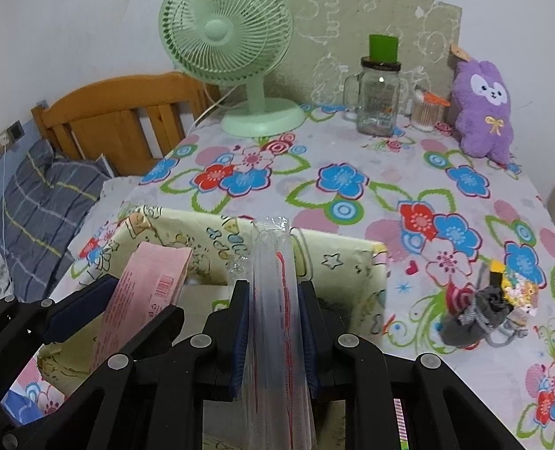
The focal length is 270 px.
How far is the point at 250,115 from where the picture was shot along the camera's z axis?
502 mm

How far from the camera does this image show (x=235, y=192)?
0.37 metres

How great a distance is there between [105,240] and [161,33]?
34.0cm

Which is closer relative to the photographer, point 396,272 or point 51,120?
point 396,272

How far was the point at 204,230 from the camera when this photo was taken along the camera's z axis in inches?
7.64

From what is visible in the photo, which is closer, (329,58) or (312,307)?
(312,307)

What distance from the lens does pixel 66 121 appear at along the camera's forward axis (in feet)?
2.49

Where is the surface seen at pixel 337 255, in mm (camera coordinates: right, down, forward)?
(39, 20, 172)

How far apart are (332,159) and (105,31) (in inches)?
29.67

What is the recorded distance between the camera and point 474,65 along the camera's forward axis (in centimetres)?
36.5

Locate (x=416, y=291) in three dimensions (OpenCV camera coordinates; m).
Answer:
(0.138, 0.066, 0.237)

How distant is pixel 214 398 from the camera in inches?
2.57

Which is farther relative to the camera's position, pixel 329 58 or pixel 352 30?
pixel 329 58

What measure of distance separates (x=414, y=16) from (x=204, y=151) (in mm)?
508

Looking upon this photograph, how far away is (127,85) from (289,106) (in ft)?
1.59

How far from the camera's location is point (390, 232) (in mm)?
294

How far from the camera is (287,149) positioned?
0.44 meters

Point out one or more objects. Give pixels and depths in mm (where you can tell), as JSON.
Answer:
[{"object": "charm", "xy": [520, 292]}, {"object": "purple plush bunny", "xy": [483, 110], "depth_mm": 358}, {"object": "green desk fan", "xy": [231, 40], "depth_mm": 318}, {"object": "floral tablecloth", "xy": [345, 184], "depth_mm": 362}]
